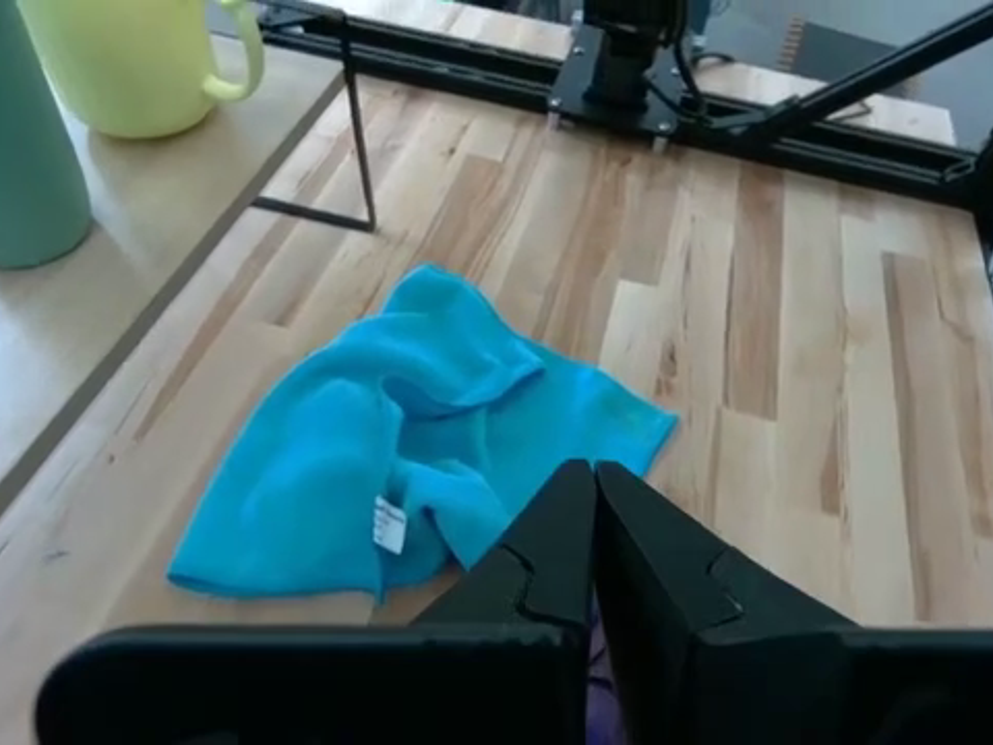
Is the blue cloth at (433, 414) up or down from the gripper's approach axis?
down
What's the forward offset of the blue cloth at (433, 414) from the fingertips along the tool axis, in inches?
11.5
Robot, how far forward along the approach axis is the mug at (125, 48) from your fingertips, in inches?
10.2
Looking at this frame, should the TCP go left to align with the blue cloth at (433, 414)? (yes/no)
Yes
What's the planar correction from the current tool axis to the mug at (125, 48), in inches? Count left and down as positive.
8.3, -3.8
